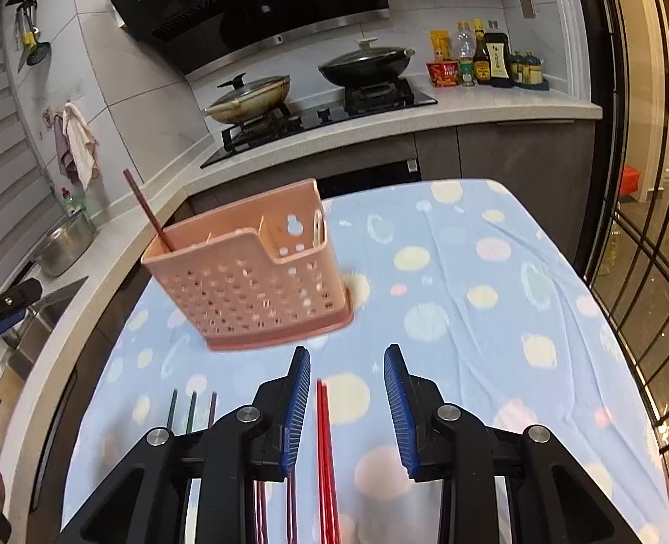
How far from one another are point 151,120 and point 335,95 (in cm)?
74.6

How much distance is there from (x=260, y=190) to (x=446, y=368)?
74.1 centimetres

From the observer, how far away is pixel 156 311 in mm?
446

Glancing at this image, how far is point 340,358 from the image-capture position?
29.4cm

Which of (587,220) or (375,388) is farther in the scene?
(587,220)

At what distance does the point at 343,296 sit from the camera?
0.32m

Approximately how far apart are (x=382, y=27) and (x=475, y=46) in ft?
1.26

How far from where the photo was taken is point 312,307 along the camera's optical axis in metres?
0.30

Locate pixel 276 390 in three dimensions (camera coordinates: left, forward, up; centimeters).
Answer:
(1.8, 8.9, -3.7)

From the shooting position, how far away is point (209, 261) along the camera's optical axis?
0.833 ft

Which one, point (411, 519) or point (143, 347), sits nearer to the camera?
point (411, 519)

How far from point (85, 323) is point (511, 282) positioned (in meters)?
0.68

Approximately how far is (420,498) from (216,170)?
867 mm

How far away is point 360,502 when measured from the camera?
0.18m

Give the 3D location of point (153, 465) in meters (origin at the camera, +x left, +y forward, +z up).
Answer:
(0.044, 0.053, -0.046)

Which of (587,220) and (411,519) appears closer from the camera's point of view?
(411,519)

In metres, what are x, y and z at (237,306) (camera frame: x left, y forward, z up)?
(0.098, 0.294, -0.034)

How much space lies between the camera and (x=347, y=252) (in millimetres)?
419

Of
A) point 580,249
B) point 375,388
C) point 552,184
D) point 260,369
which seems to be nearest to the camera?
point 375,388

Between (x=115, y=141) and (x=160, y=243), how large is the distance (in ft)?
2.45

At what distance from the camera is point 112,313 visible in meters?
0.51

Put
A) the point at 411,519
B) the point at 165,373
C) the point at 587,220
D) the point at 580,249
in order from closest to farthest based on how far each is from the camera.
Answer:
the point at 411,519, the point at 165,373, the point at 587,220, the point at 580,249

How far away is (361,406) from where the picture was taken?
24.9cm
